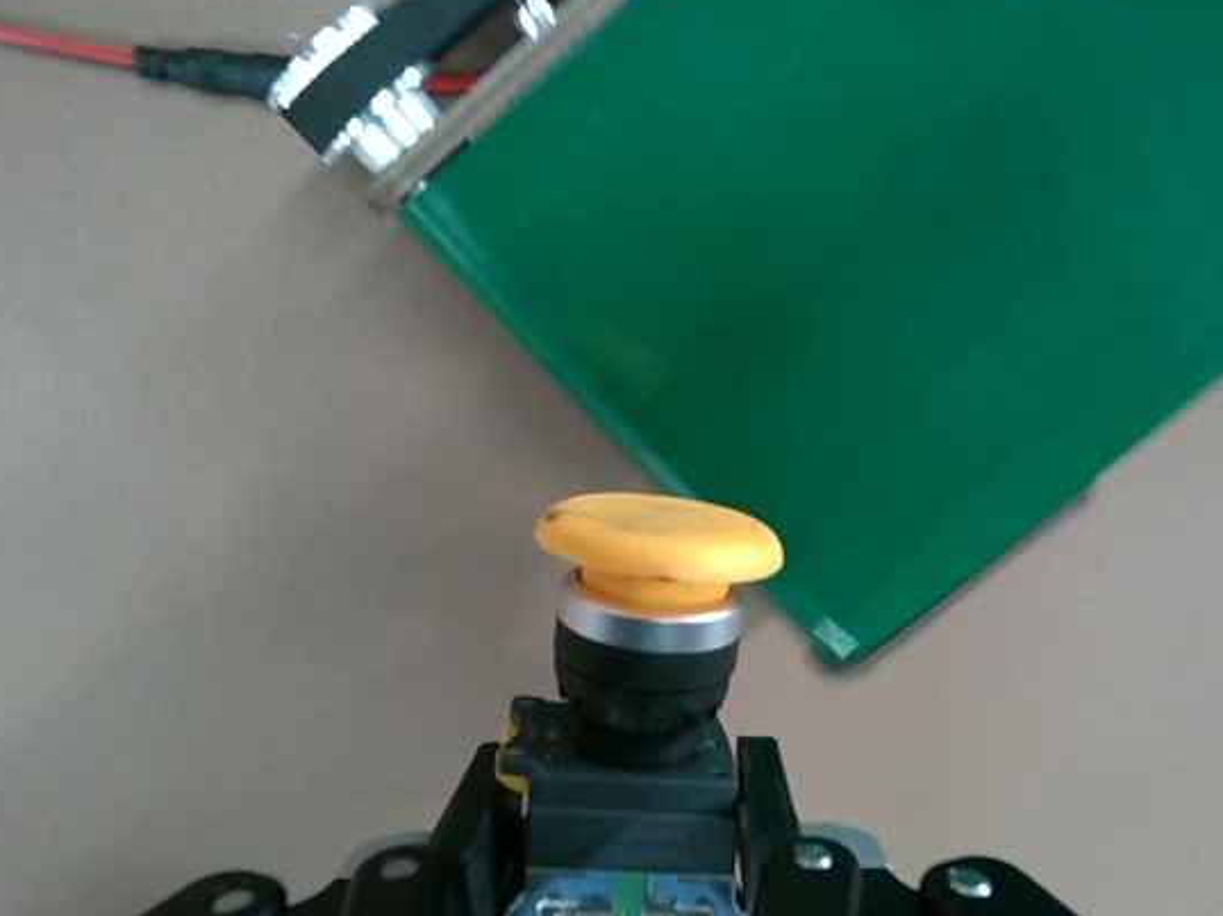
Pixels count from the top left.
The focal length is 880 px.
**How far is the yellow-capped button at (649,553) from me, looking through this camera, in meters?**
0.124 m

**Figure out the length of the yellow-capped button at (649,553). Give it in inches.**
1.4 in

